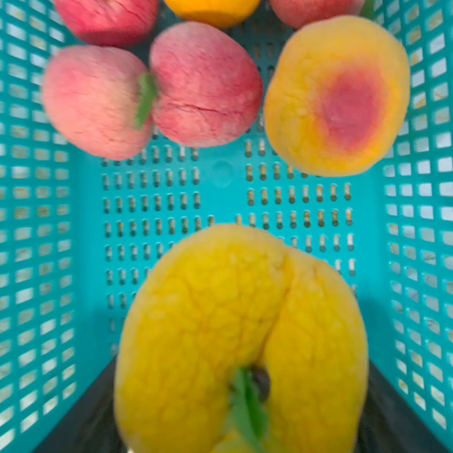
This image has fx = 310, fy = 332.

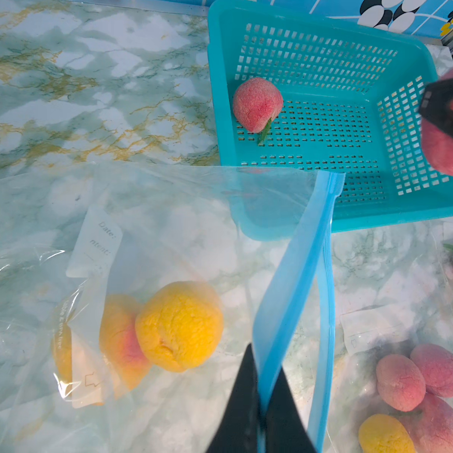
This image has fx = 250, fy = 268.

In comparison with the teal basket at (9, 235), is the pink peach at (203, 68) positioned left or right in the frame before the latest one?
right

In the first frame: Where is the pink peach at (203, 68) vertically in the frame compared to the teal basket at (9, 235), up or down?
up

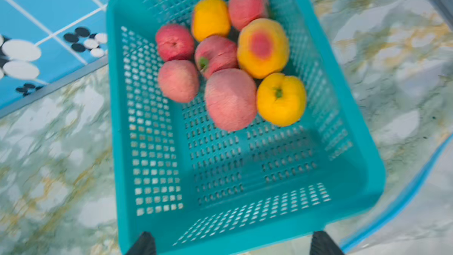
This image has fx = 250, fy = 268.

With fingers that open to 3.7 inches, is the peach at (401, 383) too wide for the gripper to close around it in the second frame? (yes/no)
no

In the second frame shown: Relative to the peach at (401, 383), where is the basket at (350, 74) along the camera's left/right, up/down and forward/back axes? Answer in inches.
left by 1.3 inches / up by 16.6 inches / forward by 3.6 inches

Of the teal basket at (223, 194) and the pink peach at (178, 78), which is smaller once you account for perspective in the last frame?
the pink peach

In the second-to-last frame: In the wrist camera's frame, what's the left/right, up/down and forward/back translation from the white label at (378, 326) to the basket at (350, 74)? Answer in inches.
left by 1.3 inches / up by 14.9 inches / forward by 1.1 inches

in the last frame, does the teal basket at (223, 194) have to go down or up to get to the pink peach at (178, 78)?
up

